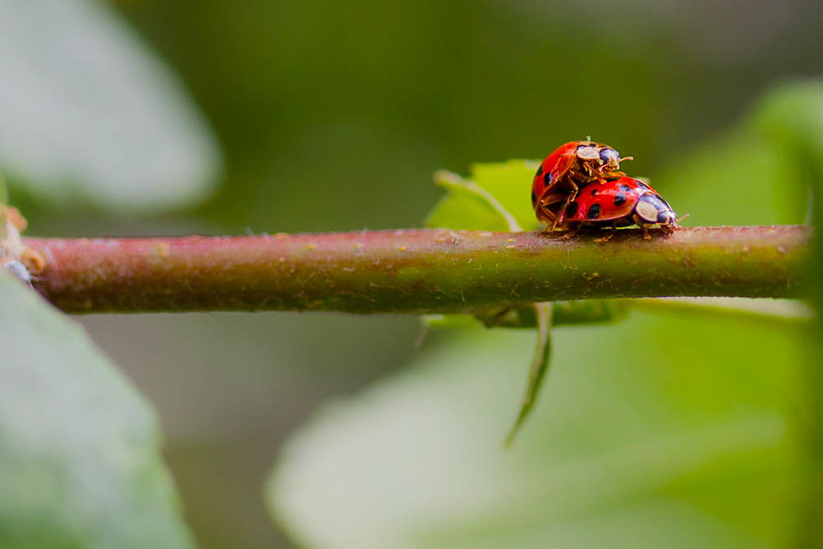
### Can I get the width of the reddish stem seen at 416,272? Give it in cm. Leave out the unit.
0.5

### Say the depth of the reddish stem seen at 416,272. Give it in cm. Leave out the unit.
7.1

